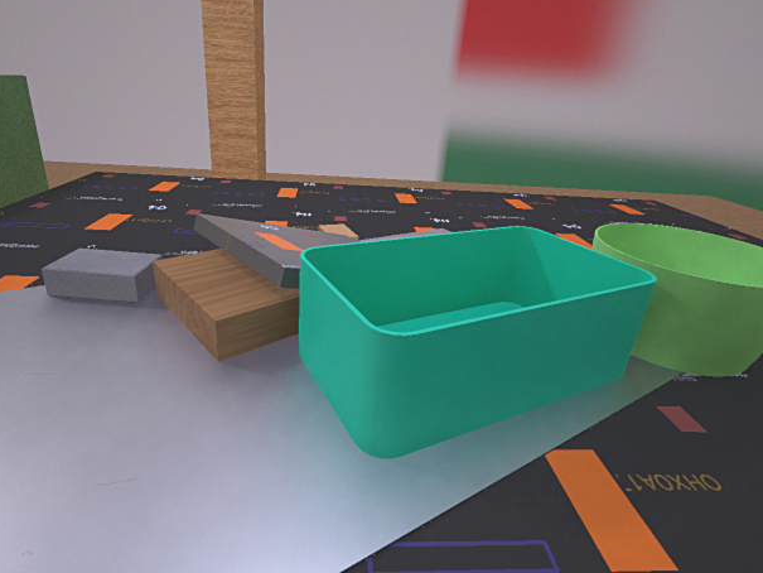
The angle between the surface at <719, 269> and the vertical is 9 degrees.
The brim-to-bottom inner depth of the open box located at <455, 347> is 0.073 m.
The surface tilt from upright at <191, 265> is 90 degrees.
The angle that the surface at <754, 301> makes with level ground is 86 degrees.
